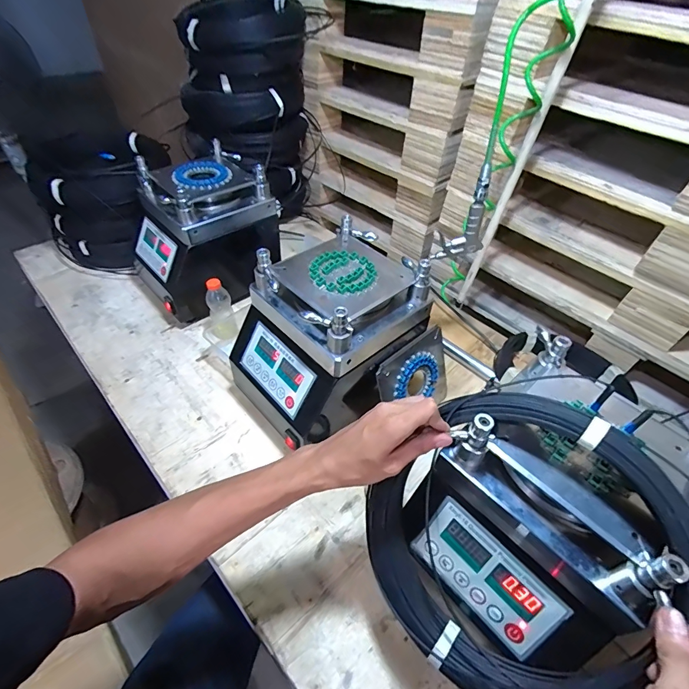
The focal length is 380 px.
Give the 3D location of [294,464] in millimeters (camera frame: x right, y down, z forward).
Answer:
(-53, 127, 403)

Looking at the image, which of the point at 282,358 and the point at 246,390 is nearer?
the point at 282,358

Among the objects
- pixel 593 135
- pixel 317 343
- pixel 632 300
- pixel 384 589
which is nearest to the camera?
pixel 384 589

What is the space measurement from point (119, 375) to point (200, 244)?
313 millimetres

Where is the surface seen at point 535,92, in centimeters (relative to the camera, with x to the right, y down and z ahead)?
(33.6, -44.4, 67.2)

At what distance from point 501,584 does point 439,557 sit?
0.07 meters

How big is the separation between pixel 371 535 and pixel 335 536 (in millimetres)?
153

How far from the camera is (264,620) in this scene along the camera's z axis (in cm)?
51.0

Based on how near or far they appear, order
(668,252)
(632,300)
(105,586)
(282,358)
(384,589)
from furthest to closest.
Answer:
(632,300) → (668,252) → (282,358) → (384,589) → (105,586)

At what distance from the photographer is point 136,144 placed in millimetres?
1016

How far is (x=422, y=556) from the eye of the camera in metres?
0.47

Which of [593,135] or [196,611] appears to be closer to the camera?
[196,611]

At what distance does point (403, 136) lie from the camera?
3.340ft

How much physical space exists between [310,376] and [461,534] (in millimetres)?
288

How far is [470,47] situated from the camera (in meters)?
0.78

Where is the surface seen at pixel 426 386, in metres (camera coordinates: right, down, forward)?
(0.155, 0.079, 0.718)

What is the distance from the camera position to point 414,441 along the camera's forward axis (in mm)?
391

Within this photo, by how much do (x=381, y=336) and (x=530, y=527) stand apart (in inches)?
11.91

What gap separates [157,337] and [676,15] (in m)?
1.06

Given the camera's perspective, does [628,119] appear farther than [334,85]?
No

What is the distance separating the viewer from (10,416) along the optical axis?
84.7 centimetres

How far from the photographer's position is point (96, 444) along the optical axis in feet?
5.36

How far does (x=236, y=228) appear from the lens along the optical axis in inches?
32.41
